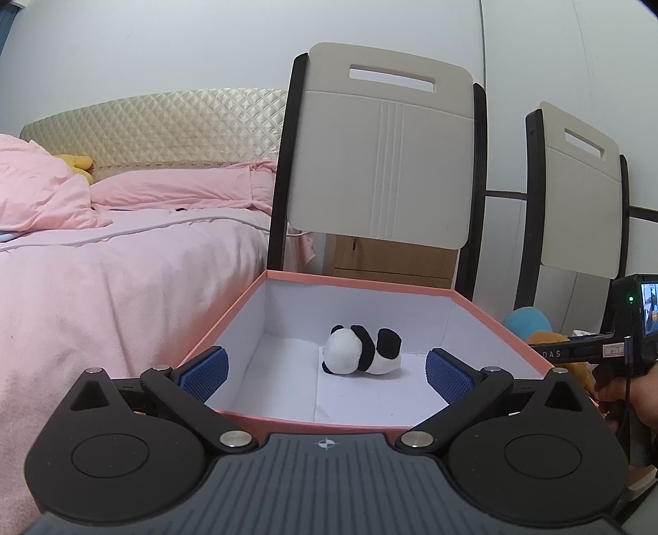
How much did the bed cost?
The photo can't show what the bed cost, so I can't tell.
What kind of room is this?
A bedroom
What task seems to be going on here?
A gripper seems to be picking up a soft toy from an open box or putting it there.
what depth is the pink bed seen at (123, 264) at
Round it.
~8 inches
